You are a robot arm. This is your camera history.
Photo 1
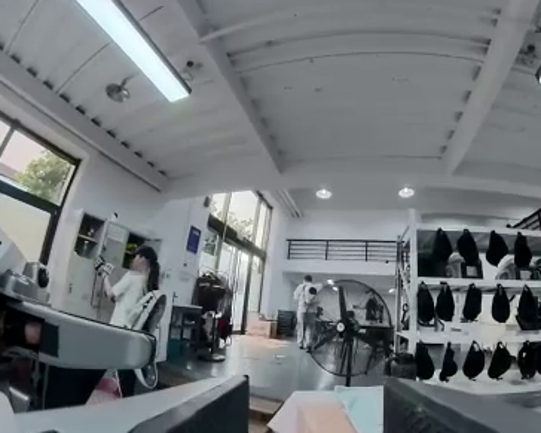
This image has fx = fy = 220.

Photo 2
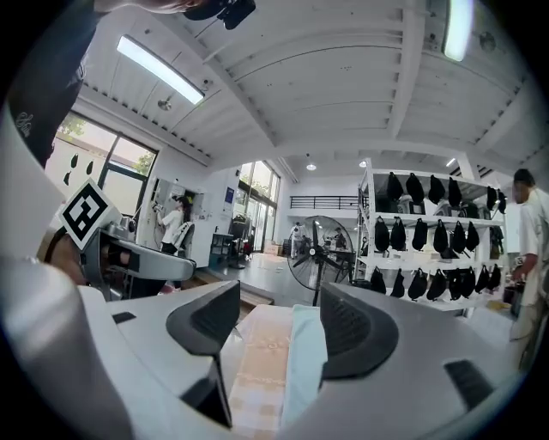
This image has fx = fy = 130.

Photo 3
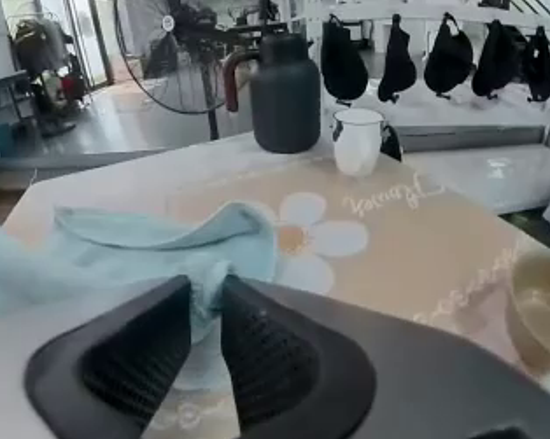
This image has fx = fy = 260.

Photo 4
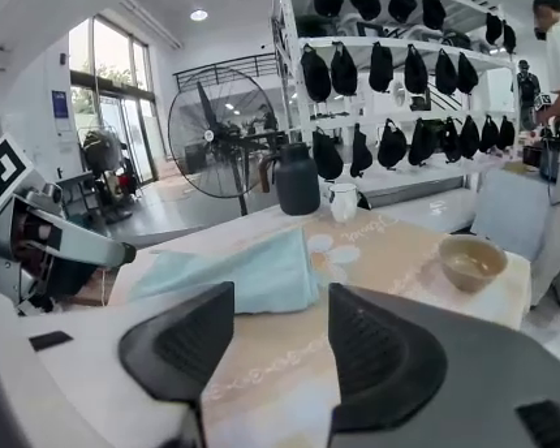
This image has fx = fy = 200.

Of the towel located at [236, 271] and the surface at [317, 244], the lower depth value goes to the towel located at [236, 271].
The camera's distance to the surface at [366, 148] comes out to 0.88m.
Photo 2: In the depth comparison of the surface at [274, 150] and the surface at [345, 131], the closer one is the surface at [345, 131].
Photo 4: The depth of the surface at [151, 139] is 4.56m.
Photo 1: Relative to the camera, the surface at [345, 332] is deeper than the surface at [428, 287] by 0.20m.
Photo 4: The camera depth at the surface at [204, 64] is 4.65m.
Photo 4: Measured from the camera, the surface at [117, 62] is 2.93m away.
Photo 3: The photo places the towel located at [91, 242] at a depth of 0.27m.
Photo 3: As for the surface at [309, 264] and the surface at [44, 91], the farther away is the surface at [44, 91].
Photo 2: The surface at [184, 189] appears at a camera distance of 2.19m.
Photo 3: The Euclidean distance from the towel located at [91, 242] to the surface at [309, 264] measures 0.25m.
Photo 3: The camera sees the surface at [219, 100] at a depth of 1.07m.
